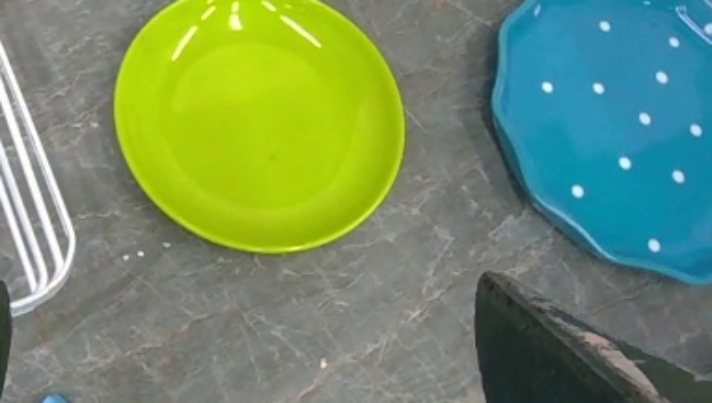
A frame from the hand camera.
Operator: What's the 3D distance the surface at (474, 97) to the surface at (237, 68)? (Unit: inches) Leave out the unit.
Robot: 5.5
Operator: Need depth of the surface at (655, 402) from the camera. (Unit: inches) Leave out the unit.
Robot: 3.7
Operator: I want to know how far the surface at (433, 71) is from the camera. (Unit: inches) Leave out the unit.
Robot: 18.5
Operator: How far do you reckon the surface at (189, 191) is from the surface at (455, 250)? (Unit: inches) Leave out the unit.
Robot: 5.7
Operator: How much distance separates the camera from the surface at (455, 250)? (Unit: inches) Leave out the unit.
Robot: 17.2
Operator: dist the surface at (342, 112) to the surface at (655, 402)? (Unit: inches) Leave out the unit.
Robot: 13.9
